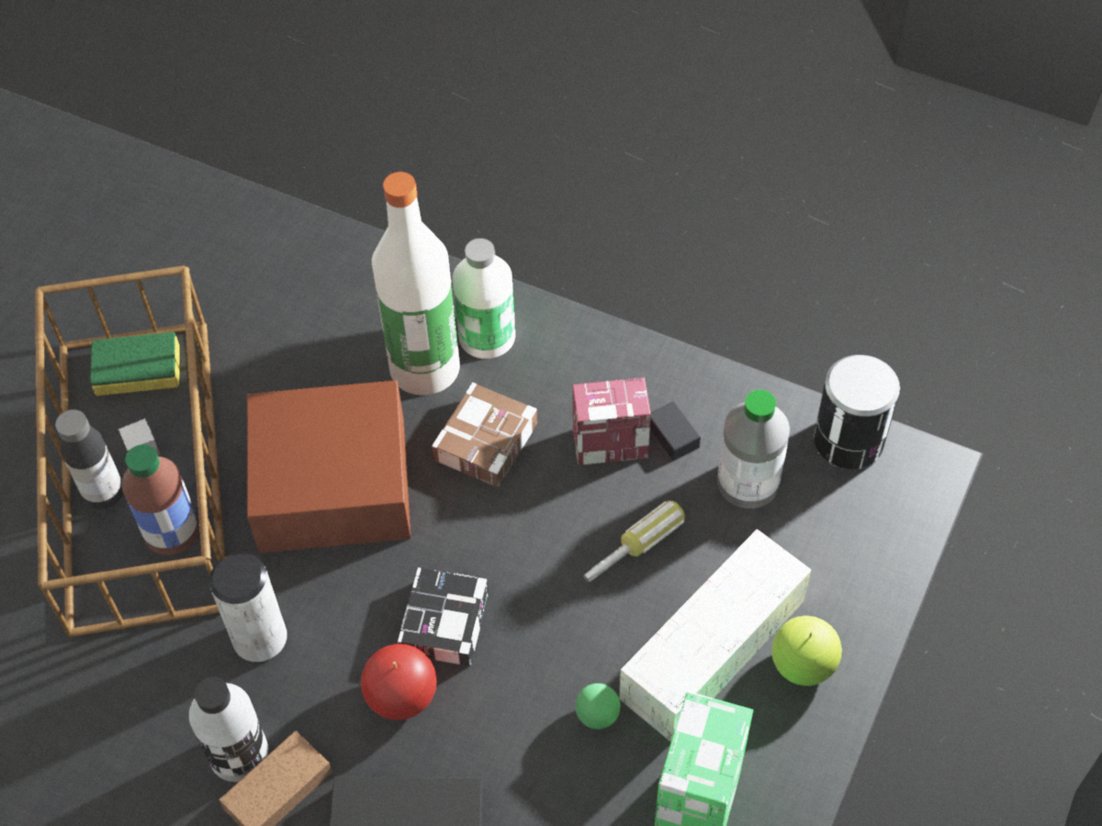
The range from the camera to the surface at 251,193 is 2.00 metres.
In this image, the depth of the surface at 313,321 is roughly 1.89 metres.
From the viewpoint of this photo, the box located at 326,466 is 1.70 metres away.
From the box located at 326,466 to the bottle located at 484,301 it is 0.24 metres.
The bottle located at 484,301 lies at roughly 1.77 metres from the camera.
